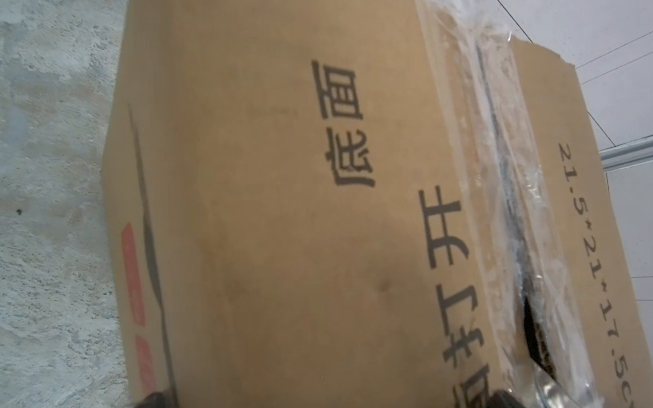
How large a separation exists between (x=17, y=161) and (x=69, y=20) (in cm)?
9.0

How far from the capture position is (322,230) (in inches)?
2.68

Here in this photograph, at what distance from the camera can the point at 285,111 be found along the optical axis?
0.228 ft

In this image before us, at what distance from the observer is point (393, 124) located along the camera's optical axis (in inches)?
3.37

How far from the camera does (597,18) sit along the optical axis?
45.3 centimetres

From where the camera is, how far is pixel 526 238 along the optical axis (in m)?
0.11

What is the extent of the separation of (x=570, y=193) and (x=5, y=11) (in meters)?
0.30

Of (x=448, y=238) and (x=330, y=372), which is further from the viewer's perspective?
(x=448, y=238)

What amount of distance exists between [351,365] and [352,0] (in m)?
0.08

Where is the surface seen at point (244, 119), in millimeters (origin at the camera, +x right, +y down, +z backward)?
(-16, -15, -65)

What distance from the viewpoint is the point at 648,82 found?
523mm

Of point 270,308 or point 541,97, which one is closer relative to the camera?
point 270,308

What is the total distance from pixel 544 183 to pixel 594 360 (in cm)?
6.1

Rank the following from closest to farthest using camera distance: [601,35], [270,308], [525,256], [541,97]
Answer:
1. [270,308]
2. [525,256]
3. [541,97]
4. [601,35]

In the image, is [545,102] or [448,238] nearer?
[448,238]

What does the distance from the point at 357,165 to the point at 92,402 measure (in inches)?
7.86

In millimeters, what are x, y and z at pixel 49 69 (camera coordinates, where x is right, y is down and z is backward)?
(-163, -74, -201)

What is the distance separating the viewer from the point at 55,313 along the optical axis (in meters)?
0.18

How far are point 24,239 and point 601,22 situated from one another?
641 mm

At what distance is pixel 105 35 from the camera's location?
22.3 cm

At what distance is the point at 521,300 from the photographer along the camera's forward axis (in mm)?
105

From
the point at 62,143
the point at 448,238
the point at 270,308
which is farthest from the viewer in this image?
the point at 62,143

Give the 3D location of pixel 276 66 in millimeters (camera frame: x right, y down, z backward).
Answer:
(-10, -26, -71)
